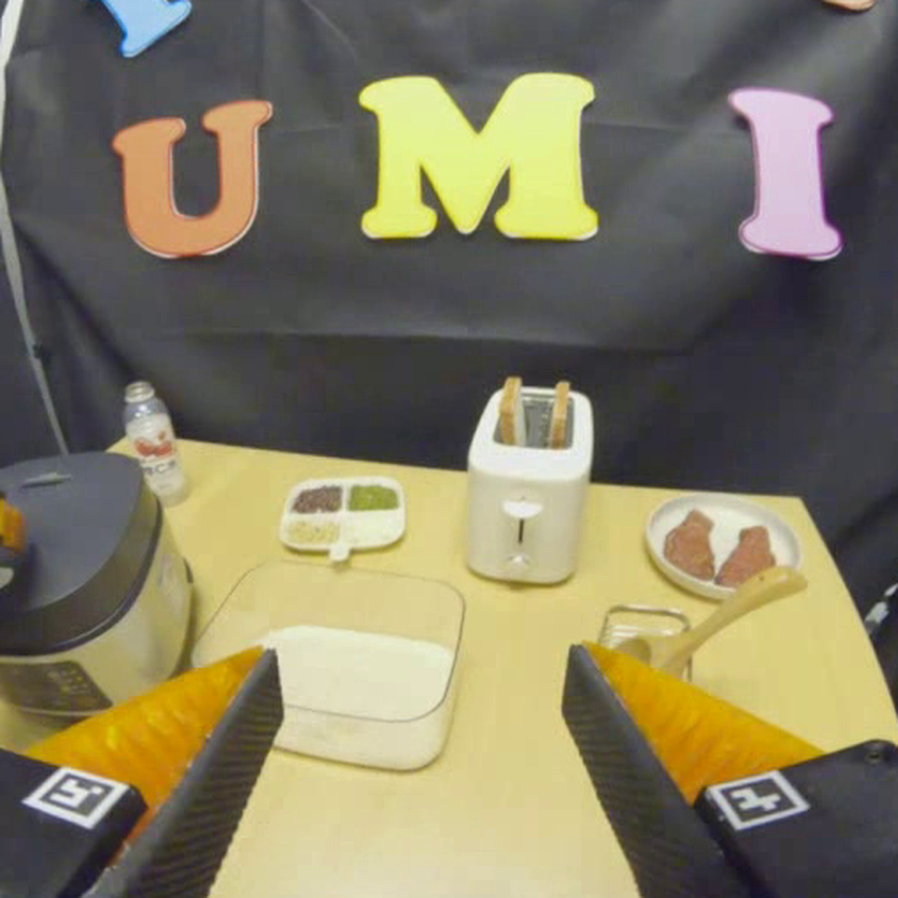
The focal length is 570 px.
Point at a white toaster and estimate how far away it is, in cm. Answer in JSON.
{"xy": [525, 477], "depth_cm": 54.2}
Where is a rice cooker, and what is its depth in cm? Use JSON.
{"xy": [61, 615], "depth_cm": 31.4}
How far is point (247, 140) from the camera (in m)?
0.773
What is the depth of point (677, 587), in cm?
57.7
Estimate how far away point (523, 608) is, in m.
0.571
